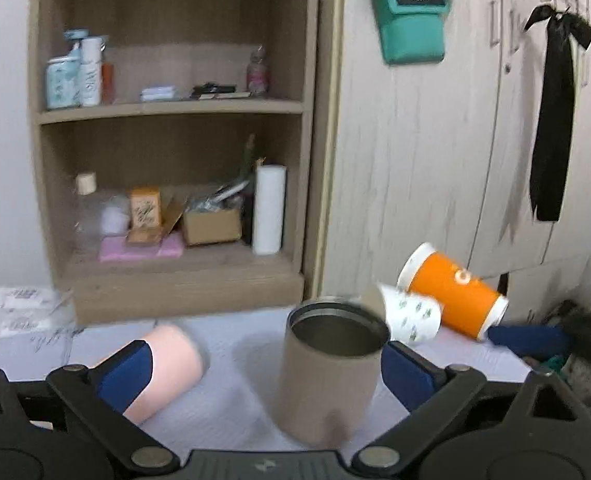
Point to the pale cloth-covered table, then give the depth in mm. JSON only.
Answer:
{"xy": [238, 417], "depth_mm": 298}

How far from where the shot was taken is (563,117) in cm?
63.4

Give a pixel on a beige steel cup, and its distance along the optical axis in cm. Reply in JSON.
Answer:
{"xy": [331, 376], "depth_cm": 24.0}

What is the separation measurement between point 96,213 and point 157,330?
0.545m

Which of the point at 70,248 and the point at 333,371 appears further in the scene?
the point at 70,248

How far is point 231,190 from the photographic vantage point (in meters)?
0.869

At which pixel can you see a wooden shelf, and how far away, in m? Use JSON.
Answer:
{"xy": [175, 143], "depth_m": 0.855}

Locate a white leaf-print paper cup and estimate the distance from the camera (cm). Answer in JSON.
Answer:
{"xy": [408, 316], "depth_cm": 38.2}

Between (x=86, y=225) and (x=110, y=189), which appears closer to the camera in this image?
(x=86, y=225)

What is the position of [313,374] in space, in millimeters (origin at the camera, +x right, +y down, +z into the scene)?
(13, 88, 244)

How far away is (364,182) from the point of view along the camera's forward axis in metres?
0.671

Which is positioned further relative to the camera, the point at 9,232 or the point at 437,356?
the point at 9,232

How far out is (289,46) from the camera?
69.0 centimetres

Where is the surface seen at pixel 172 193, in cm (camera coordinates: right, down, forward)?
(-29.4, -11.3, 89.5)

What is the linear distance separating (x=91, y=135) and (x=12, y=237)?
1.290 feet

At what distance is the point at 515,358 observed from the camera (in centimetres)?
39.9

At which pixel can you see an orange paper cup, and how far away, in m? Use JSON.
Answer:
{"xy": [452, 298], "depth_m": 0.430}

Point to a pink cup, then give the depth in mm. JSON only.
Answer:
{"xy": [168, 376], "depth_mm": 282}

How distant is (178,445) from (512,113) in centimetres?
85.9

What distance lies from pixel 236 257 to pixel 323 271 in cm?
18.3

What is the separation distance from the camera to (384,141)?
65.4 cm

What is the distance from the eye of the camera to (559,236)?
0.989 m

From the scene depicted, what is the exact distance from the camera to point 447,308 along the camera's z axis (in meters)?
0.434
